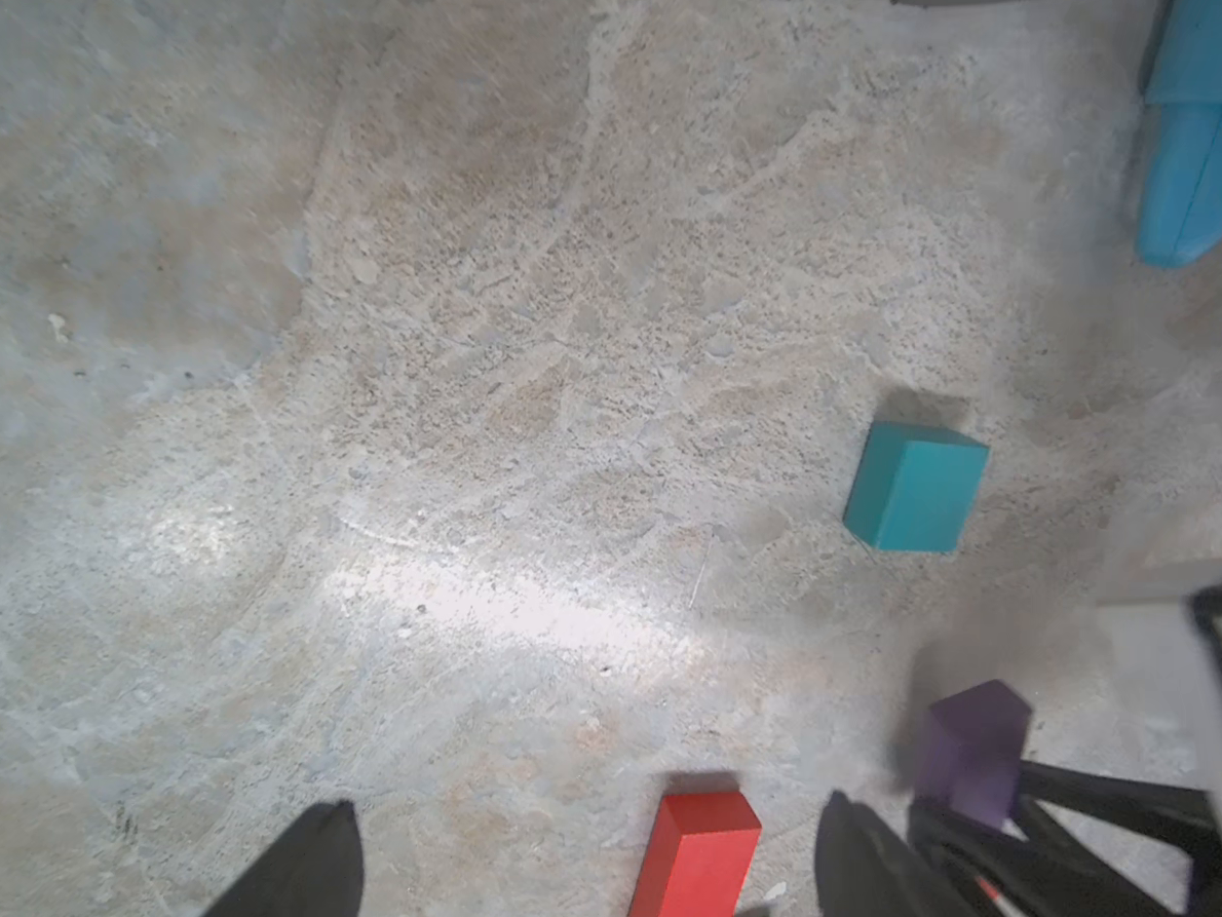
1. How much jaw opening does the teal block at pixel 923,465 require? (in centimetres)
It's about 3.2 centimetres across.
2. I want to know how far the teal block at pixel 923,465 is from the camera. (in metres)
Around 0.180 metres.
